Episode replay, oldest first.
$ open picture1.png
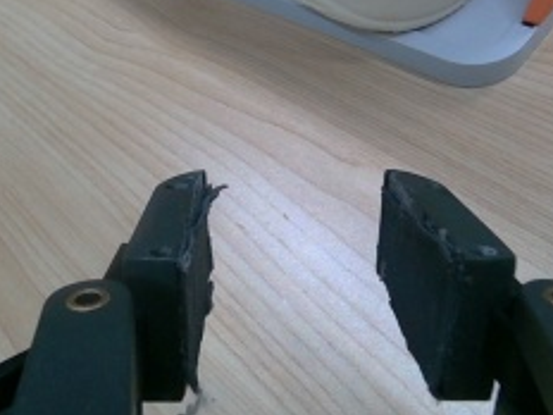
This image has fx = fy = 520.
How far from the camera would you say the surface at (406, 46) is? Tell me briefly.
That's 214 mm.
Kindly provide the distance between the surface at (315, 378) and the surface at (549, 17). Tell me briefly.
I'd say 165 mm.
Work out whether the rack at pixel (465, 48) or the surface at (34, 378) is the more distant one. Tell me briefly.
My answer is the rack at pixel (465, 48).
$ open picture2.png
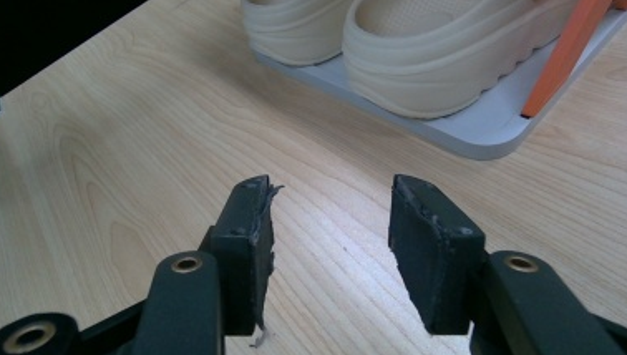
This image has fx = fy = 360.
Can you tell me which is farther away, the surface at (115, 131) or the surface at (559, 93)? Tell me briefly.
Probably the surface at (115, 131).
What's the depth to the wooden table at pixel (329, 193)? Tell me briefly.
It's 218 mm away.
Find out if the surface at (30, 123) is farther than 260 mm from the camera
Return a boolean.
True
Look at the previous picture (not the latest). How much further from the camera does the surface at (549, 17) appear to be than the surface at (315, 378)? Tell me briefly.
41 mm more distance.
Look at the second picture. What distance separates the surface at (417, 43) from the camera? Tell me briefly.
Approximately 183 mm.
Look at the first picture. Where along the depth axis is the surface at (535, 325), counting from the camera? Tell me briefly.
Approximately 67 mm.
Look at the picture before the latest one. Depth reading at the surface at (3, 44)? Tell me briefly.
Around 301 mm.
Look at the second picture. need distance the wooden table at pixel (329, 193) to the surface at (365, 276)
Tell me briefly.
Somewhere around 57 mm.
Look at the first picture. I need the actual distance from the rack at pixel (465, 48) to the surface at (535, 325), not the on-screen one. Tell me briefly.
roughly 165 mm
